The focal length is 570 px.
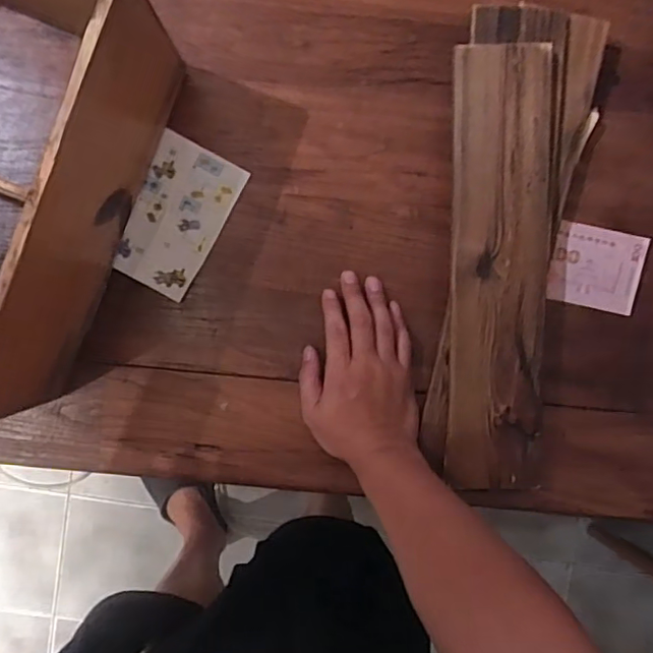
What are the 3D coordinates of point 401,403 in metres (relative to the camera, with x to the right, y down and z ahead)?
(0.070, 0.071, 0.530)

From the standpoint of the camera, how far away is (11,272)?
0.381 meters

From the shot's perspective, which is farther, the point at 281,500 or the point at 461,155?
the point at 281,500

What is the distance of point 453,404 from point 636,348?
0.589ft

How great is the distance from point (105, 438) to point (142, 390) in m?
0.063

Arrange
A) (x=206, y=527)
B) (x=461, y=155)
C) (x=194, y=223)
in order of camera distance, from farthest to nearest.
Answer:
(x=206, y=527)
(x=194, y=223)
(x=461, y=155)

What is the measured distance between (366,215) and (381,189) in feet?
0.093

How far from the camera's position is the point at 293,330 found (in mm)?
555

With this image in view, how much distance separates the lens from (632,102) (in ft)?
1.850

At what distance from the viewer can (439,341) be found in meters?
0.546

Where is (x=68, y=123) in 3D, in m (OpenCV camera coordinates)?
(-0.173, -0.136, 0.382)

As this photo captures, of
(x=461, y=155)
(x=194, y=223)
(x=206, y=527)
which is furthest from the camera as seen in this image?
(x=206, y=527)

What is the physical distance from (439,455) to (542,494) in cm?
11.1

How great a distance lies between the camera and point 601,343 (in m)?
0.543

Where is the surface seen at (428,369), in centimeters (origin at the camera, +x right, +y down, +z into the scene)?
(10.0, 4.2, 55.5)

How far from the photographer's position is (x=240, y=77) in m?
0.552

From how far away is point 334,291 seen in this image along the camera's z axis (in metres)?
0.550

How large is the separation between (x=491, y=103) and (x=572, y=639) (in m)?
0.407

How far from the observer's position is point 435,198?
1.806 feet

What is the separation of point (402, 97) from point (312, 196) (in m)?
0.129

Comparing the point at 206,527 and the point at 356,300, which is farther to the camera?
the point at 206,527

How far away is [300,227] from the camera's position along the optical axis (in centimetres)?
55.1

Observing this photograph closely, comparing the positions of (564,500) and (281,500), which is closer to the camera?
(564,500)
